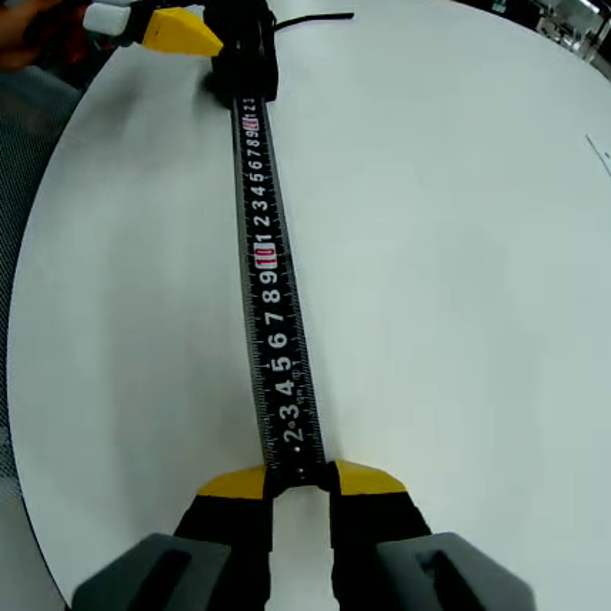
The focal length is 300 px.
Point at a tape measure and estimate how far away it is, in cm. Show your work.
Location: (279, 359)
Opposite edges: (245, 297), (296, 290)
Span in pixels = √((296 - 245)² + (297 - 290)²) = 51 px
Real span ≈ 2.2 cm
Distance = focal length × real span / span in pixels = 300 × 2.2 / 51 = 12.9 cm
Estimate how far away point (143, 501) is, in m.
0.121
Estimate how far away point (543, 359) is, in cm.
12.9
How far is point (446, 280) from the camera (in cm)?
14.0
